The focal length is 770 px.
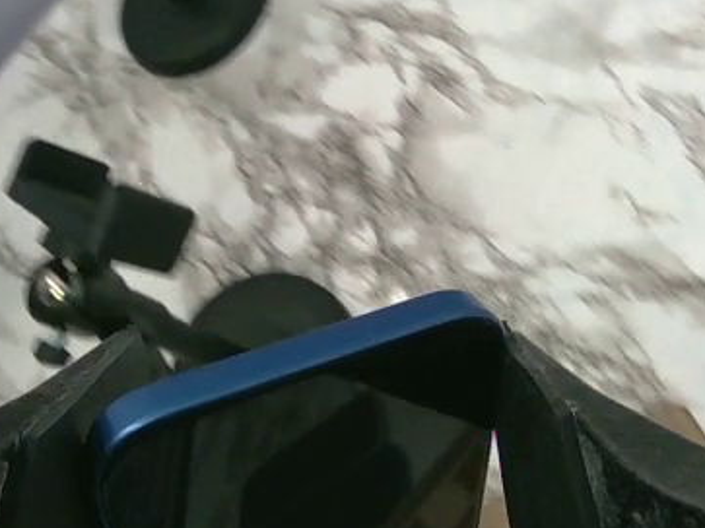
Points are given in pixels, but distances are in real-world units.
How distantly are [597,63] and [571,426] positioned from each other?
1.169ft

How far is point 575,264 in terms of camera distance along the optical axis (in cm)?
38.4

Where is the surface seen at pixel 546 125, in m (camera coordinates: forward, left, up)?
(0.411, -0.105, 0.075)

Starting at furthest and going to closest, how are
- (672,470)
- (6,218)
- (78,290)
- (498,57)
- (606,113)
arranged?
(6,218), (498,57), (606,113), (78,290), (672,470)

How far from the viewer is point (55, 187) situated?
27.5cm

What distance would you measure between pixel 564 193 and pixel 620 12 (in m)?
0.110

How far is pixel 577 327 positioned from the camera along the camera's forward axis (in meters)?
0.375

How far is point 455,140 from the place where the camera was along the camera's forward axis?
0.428m

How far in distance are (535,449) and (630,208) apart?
302 mm

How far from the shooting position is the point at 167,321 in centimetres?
31.9

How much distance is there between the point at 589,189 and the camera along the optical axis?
0.393 meters

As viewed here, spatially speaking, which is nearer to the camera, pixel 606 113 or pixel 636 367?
pixel 636 367

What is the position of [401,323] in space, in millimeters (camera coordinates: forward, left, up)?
(115, -7, -9)

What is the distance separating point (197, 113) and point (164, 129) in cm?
2.5

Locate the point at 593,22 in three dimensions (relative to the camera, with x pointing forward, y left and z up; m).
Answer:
(0.420, -0.134, 0.134)

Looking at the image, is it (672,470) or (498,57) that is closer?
(672,470)

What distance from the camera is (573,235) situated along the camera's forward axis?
389 millimetres

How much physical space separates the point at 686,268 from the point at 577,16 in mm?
156

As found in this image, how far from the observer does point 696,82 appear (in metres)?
0.390

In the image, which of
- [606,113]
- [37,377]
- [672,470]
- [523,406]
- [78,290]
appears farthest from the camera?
[37,377]

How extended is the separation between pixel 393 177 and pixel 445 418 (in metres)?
0.322

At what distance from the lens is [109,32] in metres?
0.548
